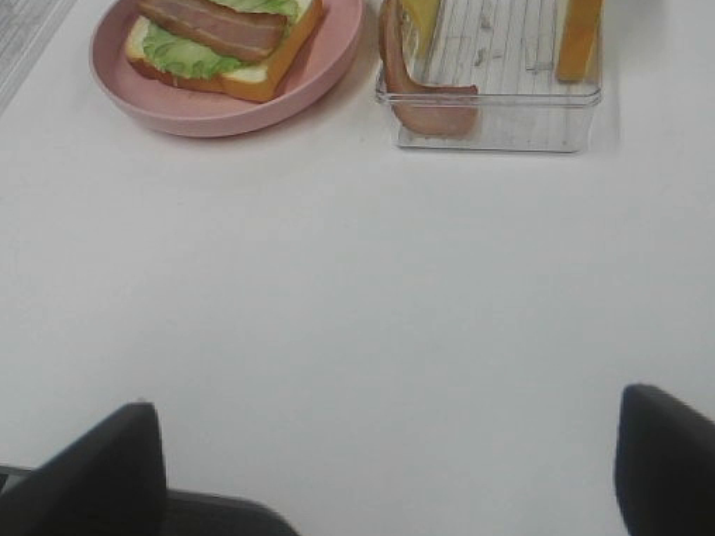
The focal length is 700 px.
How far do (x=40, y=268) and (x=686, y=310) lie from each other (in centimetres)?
37.7

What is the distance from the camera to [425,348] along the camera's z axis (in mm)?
372

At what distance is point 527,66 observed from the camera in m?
0.485

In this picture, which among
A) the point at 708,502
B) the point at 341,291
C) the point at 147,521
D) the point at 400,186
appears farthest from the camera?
the point at 400,186

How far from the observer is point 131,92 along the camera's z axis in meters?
0.518

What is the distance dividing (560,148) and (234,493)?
0.274 meters

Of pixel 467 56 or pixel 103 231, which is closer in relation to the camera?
pixel 103 231

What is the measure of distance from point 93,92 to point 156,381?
26.5 centimetres

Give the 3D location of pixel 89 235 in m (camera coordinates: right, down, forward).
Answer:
(-0.170, -0.021, 0.457)

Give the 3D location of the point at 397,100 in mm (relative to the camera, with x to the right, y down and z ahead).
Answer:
(24, -100, 420)

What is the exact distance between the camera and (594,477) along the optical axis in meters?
0.321

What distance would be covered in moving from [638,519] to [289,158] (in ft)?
1.268

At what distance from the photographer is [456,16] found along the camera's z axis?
531 mm

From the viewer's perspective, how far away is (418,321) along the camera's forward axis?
1.254ft

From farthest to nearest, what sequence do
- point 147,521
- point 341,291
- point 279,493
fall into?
1. point 341,291
2. point 279,493
3. point 147,521

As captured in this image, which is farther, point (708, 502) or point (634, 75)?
point (634, 75)

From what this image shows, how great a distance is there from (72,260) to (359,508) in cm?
24.2

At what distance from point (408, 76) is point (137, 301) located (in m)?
0.214

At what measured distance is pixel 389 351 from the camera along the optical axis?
37.4 centimetres

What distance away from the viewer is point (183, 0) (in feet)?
1.766

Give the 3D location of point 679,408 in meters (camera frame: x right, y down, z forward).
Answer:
(0.049, 0.021, 0.106)

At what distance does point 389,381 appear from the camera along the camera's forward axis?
364mm

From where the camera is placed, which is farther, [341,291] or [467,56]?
[467,56]
